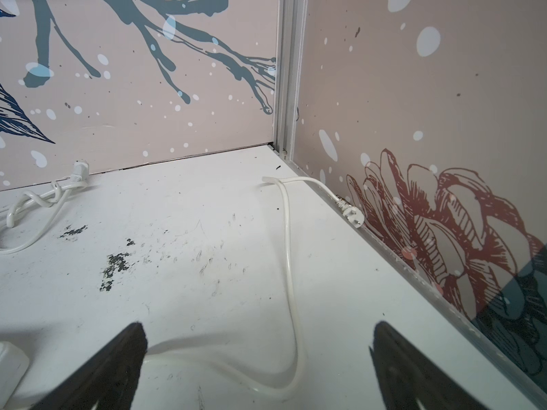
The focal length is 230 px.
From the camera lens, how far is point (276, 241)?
28.5cm

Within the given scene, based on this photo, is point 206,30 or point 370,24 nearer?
point 370,24

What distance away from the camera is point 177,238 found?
277 mm

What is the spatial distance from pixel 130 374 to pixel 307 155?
449mm

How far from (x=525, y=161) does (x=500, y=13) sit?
0.350 feet

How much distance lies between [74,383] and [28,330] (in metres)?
0.21

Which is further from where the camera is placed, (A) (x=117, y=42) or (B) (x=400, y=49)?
(A) (x=117, y=42)

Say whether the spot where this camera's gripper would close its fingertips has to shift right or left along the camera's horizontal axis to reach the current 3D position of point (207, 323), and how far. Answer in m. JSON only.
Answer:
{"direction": "left", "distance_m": 0.052}

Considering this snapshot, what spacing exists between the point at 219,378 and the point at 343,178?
32.0cm

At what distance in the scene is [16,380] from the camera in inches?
6.31

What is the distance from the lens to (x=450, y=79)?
0.727 feet

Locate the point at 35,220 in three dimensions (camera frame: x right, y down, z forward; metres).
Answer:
(-0.315, 0.019, 0.284)

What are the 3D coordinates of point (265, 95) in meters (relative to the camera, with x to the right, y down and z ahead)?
(-0.018, -0.217, 0.485)

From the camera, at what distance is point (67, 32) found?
0.31 m

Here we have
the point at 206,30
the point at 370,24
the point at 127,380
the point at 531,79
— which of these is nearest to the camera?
the point at 127,380

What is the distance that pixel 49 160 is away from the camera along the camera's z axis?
373 mm

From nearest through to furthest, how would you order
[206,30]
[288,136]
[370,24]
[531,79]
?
[531,79] < [370,24] < [206,30] < [288,136]

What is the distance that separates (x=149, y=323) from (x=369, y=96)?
1.140 ft

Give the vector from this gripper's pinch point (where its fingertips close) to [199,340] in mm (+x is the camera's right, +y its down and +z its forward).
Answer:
(-55, 58, 97)

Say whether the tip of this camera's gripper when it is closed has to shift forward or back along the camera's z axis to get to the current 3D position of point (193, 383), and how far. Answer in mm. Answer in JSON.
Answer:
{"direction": "forward", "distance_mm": 74}

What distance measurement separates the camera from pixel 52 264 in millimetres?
236

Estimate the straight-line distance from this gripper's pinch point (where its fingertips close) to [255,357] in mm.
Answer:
112

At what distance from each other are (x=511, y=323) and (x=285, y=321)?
0.712 ft

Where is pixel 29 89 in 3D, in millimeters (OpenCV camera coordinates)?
(-370, -164, 322)

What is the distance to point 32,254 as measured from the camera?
0.802 feet

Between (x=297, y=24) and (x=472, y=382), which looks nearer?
(x=472, y=382)

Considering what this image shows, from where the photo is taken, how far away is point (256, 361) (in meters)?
0.18
